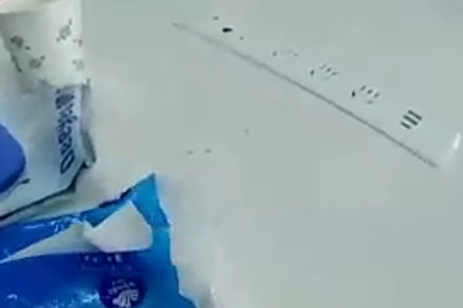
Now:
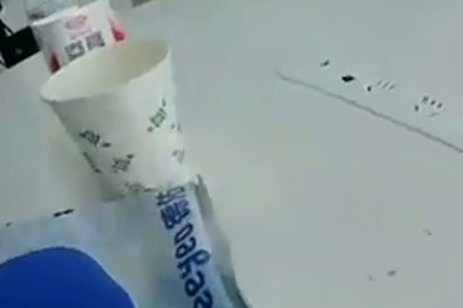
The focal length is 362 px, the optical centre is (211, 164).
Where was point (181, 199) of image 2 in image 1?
[70, 91]
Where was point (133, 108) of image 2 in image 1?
[48, 22]
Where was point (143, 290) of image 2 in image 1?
[33, 146]
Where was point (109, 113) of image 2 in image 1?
[32, 24]
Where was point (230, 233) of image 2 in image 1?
[102, 118]
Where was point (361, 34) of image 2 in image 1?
[258, 2]
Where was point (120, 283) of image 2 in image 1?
[20, 142]
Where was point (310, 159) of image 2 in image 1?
[175, 78]
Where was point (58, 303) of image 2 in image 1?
out of view
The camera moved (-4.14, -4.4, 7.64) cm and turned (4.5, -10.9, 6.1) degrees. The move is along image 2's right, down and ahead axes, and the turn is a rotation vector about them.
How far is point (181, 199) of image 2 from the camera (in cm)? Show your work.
Same point in image 1: (70, 91)
Lens distortion: too large to triangulate
Depth by eye ≈ 18.5 cm
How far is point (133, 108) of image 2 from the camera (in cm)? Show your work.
Same point in image 1: (48, 22)
Lens distortion: too large to triangulate
Depth by eye ≈ 17.3 cm
